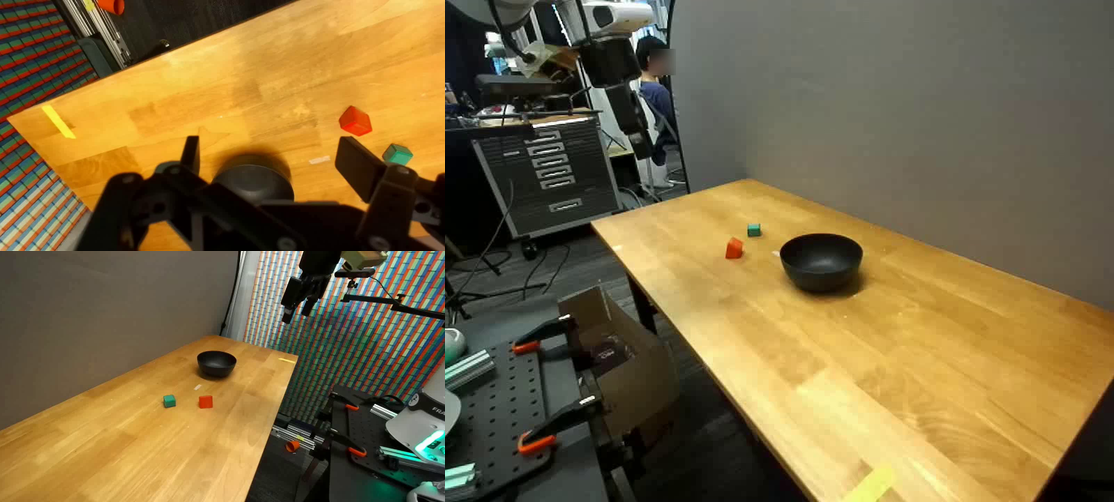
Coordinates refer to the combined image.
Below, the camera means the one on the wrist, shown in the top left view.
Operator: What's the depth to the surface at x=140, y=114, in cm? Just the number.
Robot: 52.0
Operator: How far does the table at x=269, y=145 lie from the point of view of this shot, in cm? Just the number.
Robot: 52.2
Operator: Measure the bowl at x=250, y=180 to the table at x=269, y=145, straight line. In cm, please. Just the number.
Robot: 10.1
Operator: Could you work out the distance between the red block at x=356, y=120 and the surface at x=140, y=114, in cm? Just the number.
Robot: 40.3
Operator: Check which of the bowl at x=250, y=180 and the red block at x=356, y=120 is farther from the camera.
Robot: bowl
